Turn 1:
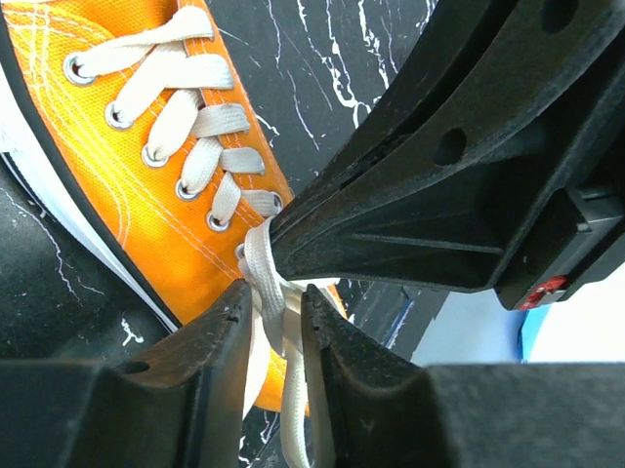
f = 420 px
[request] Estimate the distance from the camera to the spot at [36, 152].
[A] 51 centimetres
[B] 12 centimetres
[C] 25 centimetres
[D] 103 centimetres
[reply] B
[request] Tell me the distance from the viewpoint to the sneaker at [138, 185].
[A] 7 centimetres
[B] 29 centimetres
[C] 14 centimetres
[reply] C
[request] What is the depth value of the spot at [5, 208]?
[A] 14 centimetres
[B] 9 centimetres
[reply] A
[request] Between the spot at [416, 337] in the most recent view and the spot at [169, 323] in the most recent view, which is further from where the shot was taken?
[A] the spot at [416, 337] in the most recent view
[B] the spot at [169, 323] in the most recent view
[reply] A
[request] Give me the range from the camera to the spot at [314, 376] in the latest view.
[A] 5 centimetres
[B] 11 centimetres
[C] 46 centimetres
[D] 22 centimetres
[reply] B
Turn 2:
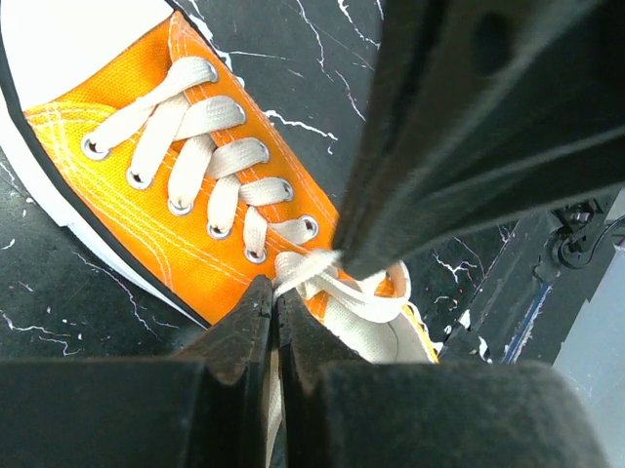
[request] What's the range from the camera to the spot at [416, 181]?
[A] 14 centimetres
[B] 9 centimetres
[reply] B
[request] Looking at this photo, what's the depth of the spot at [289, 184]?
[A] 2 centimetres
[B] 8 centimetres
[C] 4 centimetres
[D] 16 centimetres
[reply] D
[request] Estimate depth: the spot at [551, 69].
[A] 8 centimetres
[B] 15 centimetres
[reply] A
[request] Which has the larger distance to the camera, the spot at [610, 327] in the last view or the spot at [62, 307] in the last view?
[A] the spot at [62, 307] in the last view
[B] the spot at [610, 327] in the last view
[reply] B
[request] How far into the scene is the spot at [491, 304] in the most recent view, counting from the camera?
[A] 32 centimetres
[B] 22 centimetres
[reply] A
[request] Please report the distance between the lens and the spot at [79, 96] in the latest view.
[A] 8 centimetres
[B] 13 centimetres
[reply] B
